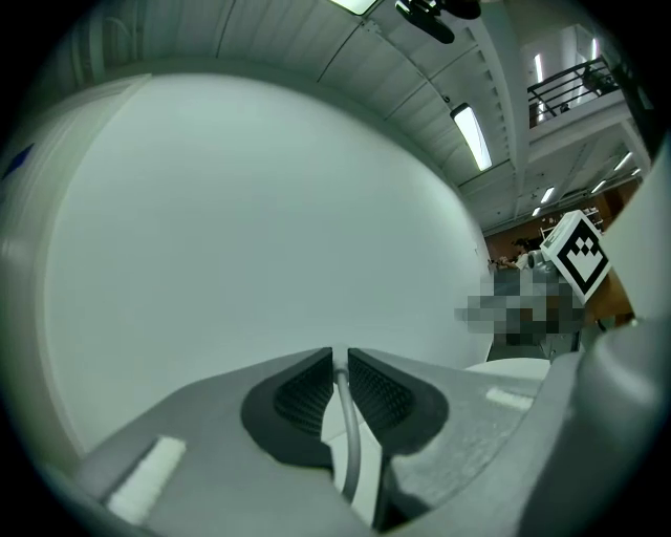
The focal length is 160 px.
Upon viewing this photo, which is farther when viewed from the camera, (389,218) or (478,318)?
(478,318)

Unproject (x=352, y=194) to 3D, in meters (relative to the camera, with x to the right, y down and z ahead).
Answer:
(0.054, -0.262, 0.528)

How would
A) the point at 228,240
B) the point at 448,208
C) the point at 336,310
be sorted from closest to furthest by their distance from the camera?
the point at 228,240, the point at 336,310, the point at 448,208

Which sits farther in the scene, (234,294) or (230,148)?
(230,148)

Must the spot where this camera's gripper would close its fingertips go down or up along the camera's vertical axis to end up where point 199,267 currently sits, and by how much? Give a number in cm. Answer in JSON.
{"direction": "up", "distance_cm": 5.4}

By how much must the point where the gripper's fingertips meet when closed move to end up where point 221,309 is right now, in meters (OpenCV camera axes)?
(-0.219, 0.022, 0.136)

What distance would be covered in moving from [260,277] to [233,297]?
0.215 ft

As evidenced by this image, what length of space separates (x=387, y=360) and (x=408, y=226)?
2.392 feet

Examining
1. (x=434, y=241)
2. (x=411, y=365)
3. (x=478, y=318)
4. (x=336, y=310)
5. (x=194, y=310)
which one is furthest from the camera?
(x=478, y=318)

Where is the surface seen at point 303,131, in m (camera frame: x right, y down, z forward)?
(-0.128, -0.518, 0.481)

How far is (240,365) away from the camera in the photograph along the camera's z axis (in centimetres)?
23.7

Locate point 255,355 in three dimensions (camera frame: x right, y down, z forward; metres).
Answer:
(-0.155, 0.164, 0.258)

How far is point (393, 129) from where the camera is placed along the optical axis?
1140 millimetres

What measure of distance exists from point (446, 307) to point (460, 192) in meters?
2.664

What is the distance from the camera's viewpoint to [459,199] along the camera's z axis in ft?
6.234

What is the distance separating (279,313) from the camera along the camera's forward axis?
0.997 ft

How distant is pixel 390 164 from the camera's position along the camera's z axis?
2.634 ft

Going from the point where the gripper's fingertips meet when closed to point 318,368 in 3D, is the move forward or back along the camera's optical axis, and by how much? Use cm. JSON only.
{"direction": "back", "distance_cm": 2.0}

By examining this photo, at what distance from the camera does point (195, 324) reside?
214mm

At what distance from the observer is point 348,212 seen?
49.1 cm

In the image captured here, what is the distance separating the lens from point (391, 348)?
1.476 ft

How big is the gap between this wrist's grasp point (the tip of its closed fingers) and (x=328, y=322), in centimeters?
26.2

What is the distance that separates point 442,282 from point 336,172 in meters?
0.771

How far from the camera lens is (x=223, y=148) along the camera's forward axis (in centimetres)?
30.2

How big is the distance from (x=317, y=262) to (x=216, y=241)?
225mm

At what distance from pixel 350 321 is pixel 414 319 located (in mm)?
307

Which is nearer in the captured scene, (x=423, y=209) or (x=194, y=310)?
(x=194, y=310)
